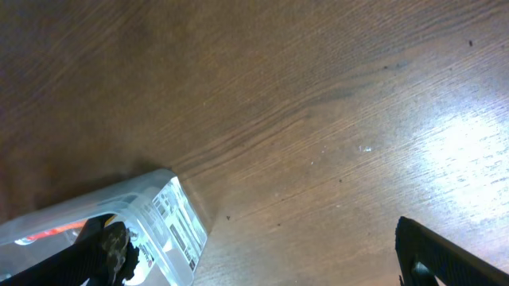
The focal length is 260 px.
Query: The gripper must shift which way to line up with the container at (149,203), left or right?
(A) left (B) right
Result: A
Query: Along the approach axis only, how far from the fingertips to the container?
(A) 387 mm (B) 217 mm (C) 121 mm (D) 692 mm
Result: C
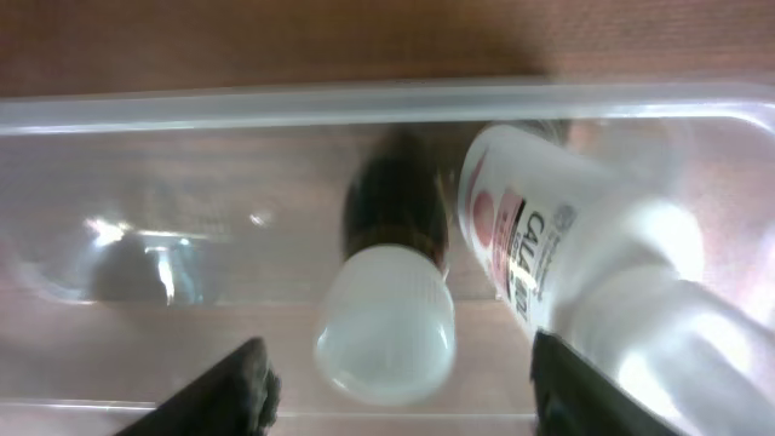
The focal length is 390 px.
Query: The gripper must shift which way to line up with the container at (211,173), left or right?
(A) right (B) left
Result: B
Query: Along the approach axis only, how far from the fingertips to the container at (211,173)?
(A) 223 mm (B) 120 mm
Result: B
